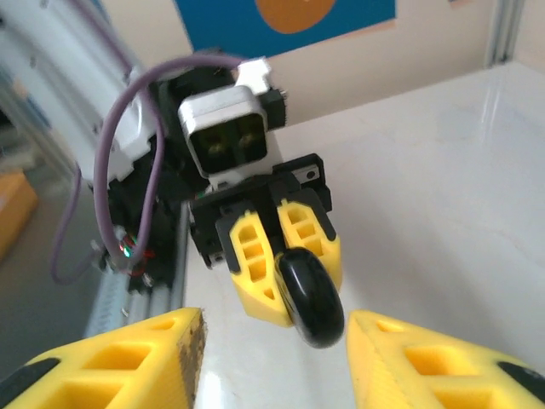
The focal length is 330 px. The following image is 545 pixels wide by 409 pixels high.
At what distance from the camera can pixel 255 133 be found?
18.1 centimetres

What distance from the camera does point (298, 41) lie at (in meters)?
0.68

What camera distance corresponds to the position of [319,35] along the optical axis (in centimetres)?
67.4

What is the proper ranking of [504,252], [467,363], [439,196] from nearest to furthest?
[467,363], [504,252], [439,196]

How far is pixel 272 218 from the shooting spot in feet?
0.73

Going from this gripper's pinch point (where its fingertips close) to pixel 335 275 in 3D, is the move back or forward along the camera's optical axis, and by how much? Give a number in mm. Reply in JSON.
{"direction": "forward", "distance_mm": 90}

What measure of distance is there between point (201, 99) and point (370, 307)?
299 mm

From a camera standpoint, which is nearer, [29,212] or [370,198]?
[370,198]

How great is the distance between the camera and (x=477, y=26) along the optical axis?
711mm

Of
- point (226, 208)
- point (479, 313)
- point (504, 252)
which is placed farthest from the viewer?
point (504, 252)

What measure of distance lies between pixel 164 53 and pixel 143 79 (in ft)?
1.73

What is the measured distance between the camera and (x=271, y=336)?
376mm

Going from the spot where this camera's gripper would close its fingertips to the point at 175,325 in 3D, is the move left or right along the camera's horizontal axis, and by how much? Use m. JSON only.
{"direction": "left", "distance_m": 0.024}

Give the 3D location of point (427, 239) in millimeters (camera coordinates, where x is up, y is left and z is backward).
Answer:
(-45, -199, -418)

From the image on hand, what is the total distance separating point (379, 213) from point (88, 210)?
1.805ft

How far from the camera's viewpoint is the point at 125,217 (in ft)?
1.45

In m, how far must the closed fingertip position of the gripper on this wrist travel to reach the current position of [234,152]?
0.11

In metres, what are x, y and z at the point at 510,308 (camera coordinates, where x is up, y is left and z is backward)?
(-0.107, -0.243, -0.333)

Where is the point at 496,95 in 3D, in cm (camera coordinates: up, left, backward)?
(19.8, -41.8, -61.0)

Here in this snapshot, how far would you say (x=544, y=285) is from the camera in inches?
13.45

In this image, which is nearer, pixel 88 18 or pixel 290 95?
pixel 88 18

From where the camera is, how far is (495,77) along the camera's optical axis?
658 mm

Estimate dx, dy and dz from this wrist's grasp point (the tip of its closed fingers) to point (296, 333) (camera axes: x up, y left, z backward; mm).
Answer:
(-111, -28, -278)

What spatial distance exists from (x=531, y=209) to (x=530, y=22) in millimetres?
481

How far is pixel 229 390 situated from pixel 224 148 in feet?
0.91

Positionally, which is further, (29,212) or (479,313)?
(29,212)

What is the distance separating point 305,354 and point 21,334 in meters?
0.41
